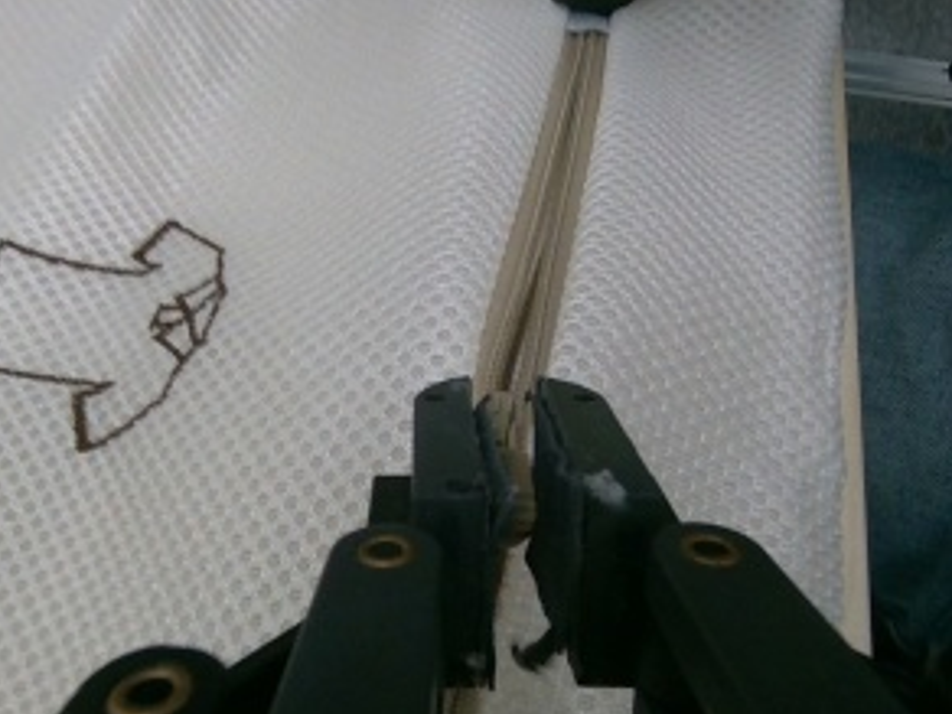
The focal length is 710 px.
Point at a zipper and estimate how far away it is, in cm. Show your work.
Position in the image: (529, 282)
Opposite edges: (498, 268), (563, 279)
Size in the image = √((563 - 498)² + (279 - 268)²) = 66 px
True size ≈ 1.5 cm
Distance from the camera = focal length · true size / size in the image = 710 · 1.5 / 66 = 16.1 cm
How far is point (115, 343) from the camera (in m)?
0.161
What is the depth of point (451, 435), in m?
0.091
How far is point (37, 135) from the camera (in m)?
0.189
